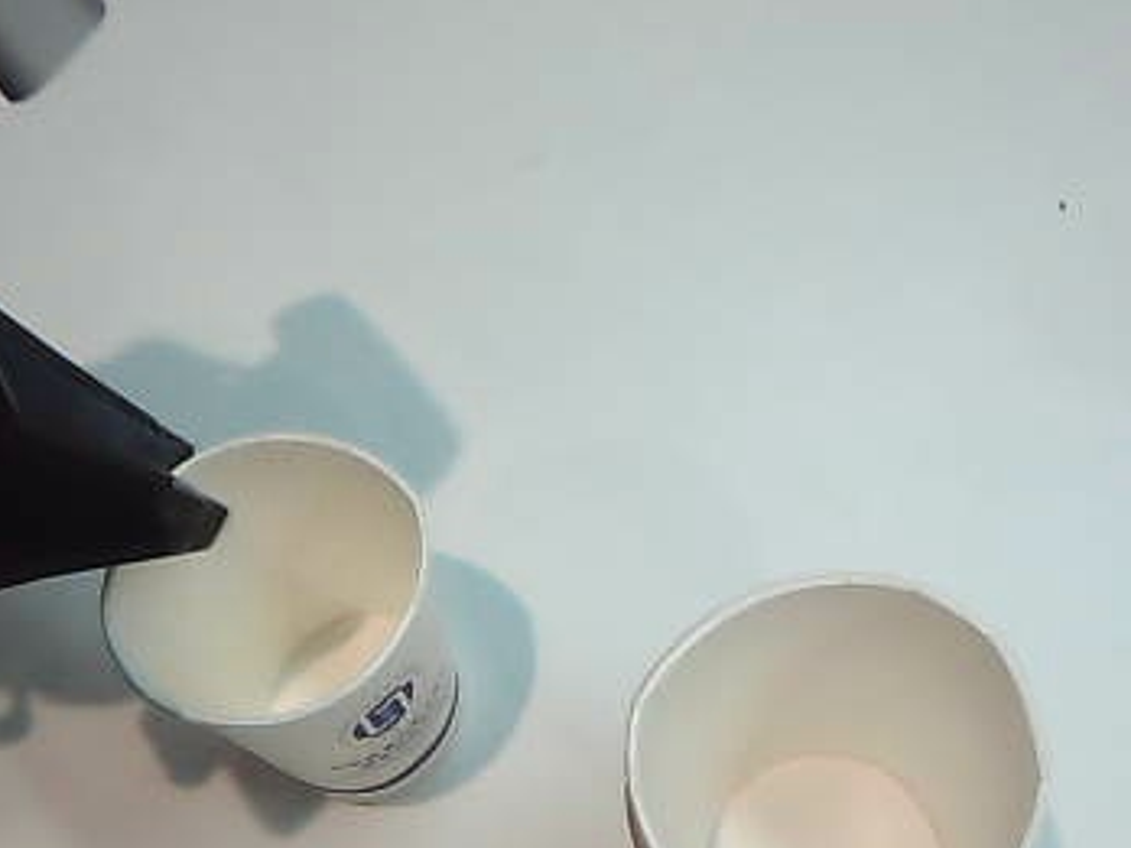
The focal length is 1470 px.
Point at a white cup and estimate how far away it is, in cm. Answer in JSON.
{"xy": [287, 638], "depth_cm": 40.0}
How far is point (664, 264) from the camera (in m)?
0.443
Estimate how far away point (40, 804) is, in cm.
40.9
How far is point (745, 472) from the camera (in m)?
0.409
